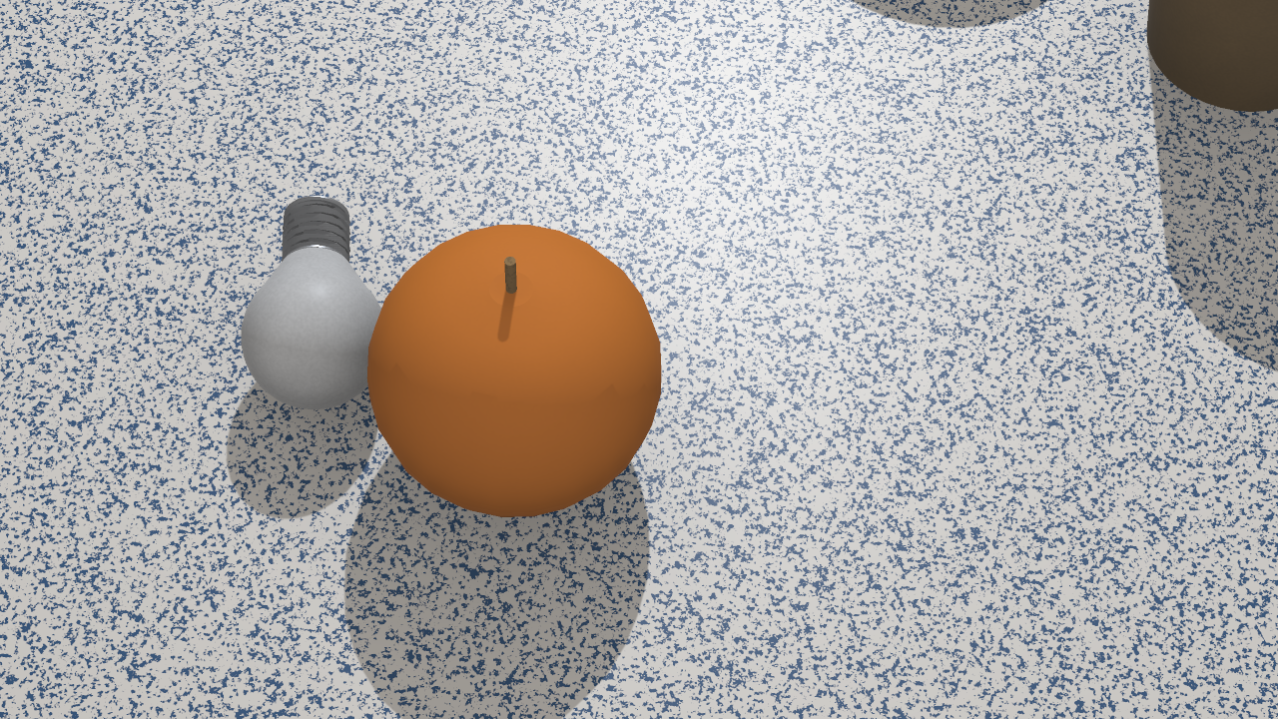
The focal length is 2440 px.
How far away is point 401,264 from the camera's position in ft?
2.050

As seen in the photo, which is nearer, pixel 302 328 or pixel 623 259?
pixel 302 328

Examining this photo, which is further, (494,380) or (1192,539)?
(1192,539)

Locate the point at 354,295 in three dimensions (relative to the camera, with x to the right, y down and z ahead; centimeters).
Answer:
(-6.8, -1.5, 58.0)

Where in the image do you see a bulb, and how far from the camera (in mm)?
(312,313), 573 mm

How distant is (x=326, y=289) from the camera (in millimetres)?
577

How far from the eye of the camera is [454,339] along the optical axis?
21.16 inches

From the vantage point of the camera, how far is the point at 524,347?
535 mm

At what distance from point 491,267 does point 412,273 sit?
21 mm

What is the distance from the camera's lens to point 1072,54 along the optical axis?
2.200ft

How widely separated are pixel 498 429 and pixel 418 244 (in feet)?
0.349

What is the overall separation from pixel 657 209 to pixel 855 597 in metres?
0.125

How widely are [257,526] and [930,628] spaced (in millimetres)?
160

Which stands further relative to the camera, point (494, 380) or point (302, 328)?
point (302, 328)

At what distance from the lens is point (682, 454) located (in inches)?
23.31

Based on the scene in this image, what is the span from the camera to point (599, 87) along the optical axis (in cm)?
66.1

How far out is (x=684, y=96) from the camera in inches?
25.96

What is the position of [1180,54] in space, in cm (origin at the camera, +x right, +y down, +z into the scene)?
(14.5, -8.2, 65.3)
